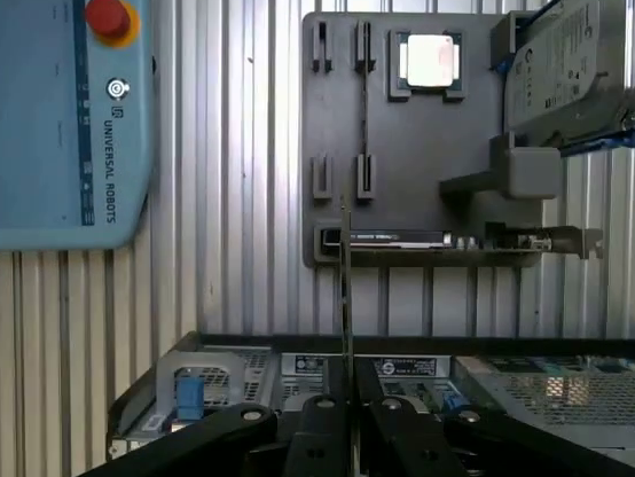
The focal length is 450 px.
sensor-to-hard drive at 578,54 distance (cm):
28.0
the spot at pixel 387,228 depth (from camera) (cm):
38.5
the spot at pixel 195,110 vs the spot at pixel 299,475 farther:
spot at pixel 195,110
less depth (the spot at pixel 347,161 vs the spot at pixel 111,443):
spot at pixel 111,443
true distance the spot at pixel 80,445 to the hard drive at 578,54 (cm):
48.8
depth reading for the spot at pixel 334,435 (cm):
9.3
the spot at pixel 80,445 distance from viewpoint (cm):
39.1
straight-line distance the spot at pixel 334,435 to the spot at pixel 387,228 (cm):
30.1
